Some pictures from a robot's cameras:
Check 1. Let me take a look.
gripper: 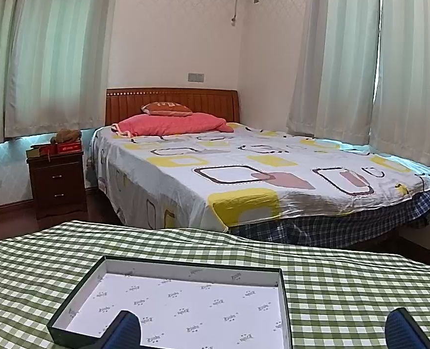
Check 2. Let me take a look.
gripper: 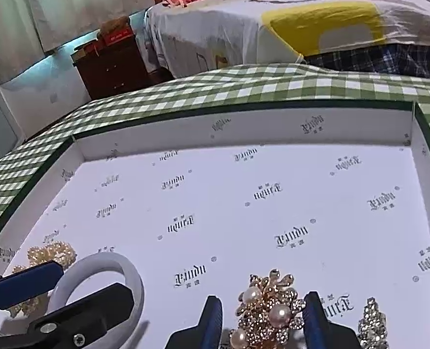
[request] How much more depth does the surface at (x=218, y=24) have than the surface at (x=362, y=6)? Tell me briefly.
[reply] by 16.3 cm
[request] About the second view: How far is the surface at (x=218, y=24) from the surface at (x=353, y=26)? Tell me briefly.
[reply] Roughly 27.6 cm.
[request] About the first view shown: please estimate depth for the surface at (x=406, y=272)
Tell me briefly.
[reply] 52.6 cm from the camera.
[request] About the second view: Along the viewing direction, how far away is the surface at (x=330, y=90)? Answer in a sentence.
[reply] It's about 27.1 cm away.
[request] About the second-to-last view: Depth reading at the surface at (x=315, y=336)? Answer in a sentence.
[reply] I'd estimate 36.5 cm.
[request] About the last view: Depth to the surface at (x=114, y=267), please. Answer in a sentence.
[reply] The depth is 17.7 cm.
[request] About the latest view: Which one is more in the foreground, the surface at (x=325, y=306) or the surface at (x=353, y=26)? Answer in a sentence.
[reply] That would be the surface at (x=325, y=306).
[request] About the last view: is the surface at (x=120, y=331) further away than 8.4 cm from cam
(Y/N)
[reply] Y.
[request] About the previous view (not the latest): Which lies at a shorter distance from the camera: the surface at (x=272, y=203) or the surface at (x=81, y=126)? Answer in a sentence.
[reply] Pretty sure it's the surface at (x=272, y=203).
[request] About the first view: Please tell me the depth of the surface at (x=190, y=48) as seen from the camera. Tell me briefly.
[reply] Close to 287.1 cm.
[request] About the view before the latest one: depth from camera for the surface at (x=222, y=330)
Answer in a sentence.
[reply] It's about 38.4 cm away.
